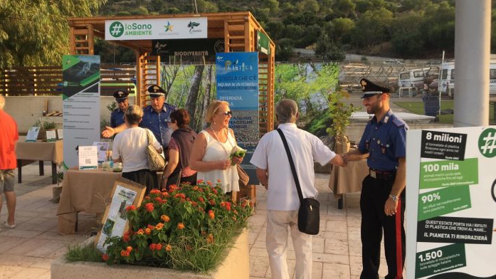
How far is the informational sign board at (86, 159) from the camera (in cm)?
534.4
